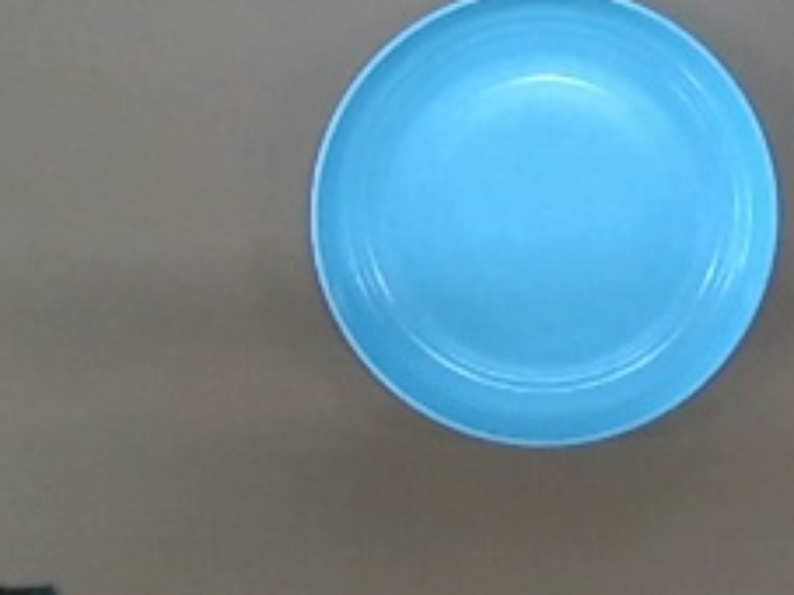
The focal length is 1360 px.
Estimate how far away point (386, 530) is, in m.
0.608
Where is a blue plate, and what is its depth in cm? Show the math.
Location: (543, 176)
Edges: (313, 217), (774, 217)
Size in pixels = 774 − 313 = 461 px
True size ≈ 19.5 cm
Distance = focal length × true size / size in pixels = 1360 × 19.5 / 461 = 57.5 cm
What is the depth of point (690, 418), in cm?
60.7
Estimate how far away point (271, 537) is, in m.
0.607
